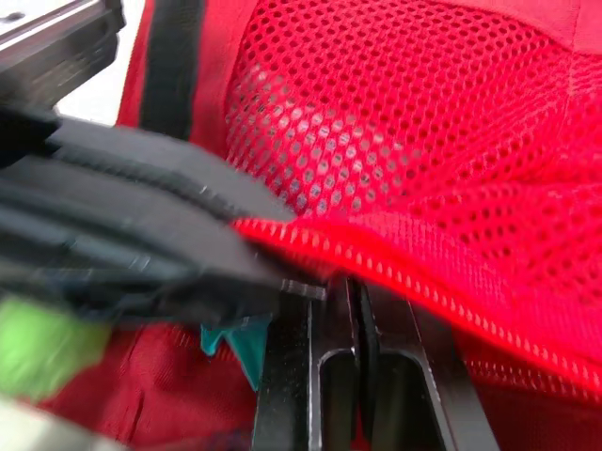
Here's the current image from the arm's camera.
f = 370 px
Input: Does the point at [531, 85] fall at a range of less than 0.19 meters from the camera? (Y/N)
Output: Y
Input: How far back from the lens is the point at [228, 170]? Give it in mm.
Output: 68
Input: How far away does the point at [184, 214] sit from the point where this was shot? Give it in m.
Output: 0.060
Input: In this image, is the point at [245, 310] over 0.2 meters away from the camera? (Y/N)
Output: N
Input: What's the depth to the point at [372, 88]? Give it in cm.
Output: 11.4
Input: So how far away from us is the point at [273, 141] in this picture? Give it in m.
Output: 0.109
